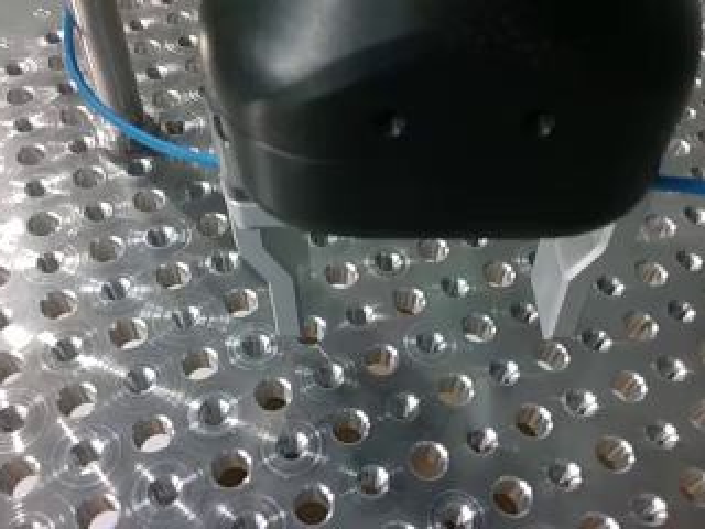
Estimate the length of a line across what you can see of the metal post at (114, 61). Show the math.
Actual size ≈ 1.0 cm
Endpoints: (91, 68), (129, 57)
Apparent size = sqrt((129 - 91)^2 + (68 - 57)^2) = 40 px
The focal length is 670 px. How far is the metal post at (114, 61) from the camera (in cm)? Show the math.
Depth = focal length * actual size / apparent size = 670 * 1.0 / 40 = 16.8 cm
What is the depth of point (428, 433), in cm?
15.9
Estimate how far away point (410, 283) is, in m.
0.18
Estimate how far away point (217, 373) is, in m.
0.16
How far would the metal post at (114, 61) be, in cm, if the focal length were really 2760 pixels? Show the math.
Depth = focal length * actual size / apparent size = 2760 * 1.0 / 40 = 69.0 cm
